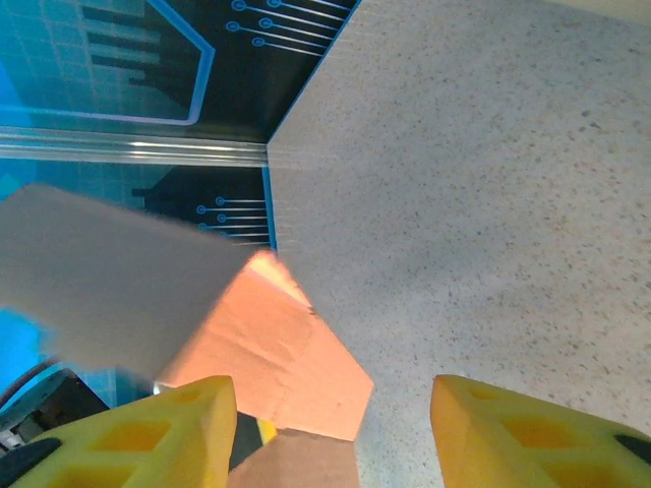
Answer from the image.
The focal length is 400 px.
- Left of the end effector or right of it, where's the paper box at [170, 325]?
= left
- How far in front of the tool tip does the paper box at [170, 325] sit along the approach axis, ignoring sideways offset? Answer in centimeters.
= 0.7
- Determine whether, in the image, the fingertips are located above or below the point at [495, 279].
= below
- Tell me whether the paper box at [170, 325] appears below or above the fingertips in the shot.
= above
